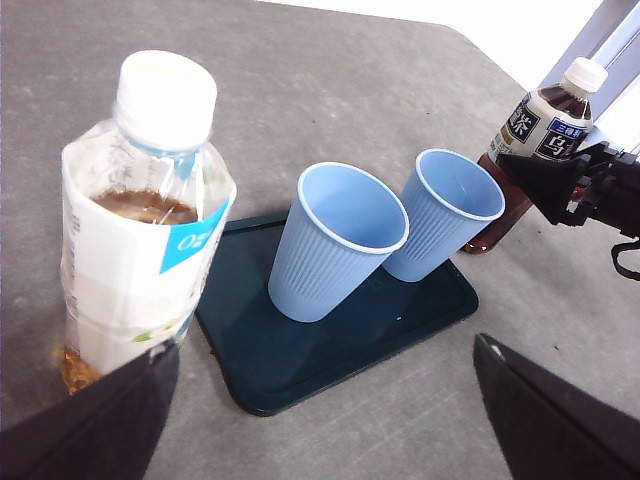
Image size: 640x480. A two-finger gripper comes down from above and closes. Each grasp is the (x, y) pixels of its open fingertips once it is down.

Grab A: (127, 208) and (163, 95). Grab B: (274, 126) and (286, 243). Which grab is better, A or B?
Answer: A

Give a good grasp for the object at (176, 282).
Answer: [[90, 107], [235, 147]]

